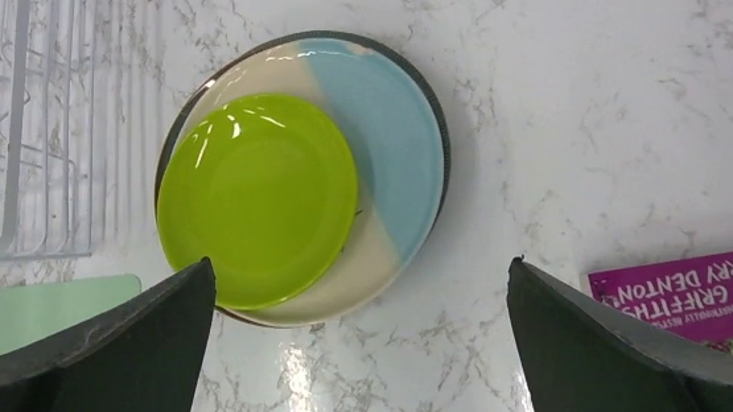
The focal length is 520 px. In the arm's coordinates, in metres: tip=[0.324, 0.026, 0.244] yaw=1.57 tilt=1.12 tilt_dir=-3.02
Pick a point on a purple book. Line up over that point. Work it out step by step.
Purple book: at (725, 301)
Spot straight below the gripper: (437, 307)
Gap right in the picture ≈ 0.176 m
Gap up in the picture ≈ -0.001 m
Picture right, in the arm's axes = (cos(yaw), sin(yaw)) = (cos(1.57), sin(1.57)) = (0.001, 1.000)
Picture up, in the arm's axes = (-sin(yaw), cos(yaw)) = (-1.000, 0.001)
Move = gap right × picture right + gap up × picture up = 0.176 × (0.001, 1.000) + (-0.001) × (-1.000, 0.001) = (0.001, 0.176) m
Target = tip + move = (0.324, 0.026) + (0.001, 0.176) = (0.325, 0.202) m
Distance to move = √(0.001² + 0.176²) = 0.176 m
Lined up before moving (within 0.02 m)? 0.176 ≥ 0.02, so no
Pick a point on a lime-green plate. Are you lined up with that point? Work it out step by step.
Lime-green plate: at (258, 189)
Spot straight below the gripper: (437, 307)
Gap right in the picture ≈ -0.121 m
Gap up in the picture ≈ 0.083 m
Picture right, in the arm's axes = (cos(yaw), sin(yaw)) = (cos(1.57), sin(1.57)) = (0.001, 1.000)
Picture up, in the arm's axes = (-sin(yaw), cos(yaw)) = (-1.000, 0.001)
Move = gap right × picture right + gap up × picture up = -0.121 × (0.001, 1.000) + 0.083 × (-1.000, 0.001) = (-0.083, -0.121) m
Target = tip + move = (0.324, 0.026) + (-0.083, -0.121) = (0.241, -0.095) m
Distance to move = √((-0.083)² + (-0.121)²) = 0.147 m
Lined up (within 0.02 m)? 0.147 ≥ 0.02, so no
